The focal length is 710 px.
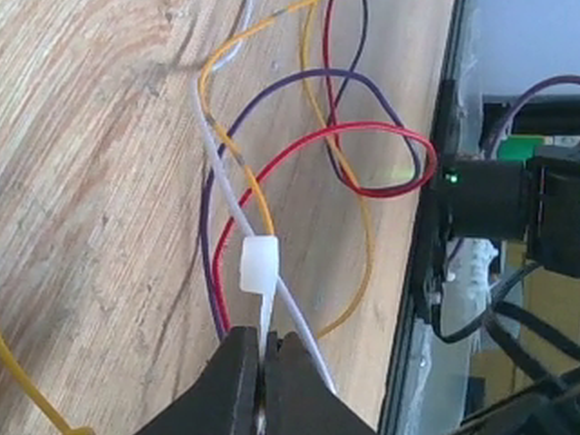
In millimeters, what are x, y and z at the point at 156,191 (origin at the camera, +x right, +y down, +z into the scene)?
(-33, -6, 174)

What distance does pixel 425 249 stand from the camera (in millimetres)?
520

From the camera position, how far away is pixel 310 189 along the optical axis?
0.951ft

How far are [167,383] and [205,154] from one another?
0.063 m

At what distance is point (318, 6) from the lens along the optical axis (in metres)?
0.283

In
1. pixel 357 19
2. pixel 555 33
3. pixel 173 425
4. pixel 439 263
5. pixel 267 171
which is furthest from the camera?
pixel 555 33

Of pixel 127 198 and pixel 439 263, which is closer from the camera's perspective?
pixel 127 198

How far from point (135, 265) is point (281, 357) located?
0.192ft

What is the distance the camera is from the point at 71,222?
14.3cm

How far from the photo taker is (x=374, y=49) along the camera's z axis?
0.377m

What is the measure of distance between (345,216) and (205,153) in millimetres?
152

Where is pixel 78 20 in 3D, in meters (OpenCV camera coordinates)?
(-0.042, -0.039, 0.143)

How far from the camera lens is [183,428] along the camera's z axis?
88 mm

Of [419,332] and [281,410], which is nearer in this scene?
[281,410]

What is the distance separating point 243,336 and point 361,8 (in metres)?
0.249

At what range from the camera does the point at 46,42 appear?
0.133m

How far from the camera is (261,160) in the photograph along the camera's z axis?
238mm

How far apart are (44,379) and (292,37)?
0.165 m

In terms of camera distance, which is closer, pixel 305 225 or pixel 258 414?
pixel 258 414

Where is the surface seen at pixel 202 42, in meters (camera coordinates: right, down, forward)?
(-0.024, -0.047, 0.194)

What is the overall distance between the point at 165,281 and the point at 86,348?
36 mm

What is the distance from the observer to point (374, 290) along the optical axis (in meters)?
0.409

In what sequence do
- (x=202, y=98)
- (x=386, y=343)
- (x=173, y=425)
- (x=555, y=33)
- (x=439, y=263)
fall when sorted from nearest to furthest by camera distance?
(x=173, y=425)
(x=202, y=98)
(x=386, y=343)
(x=439, y=263)
(x=555, y=33)
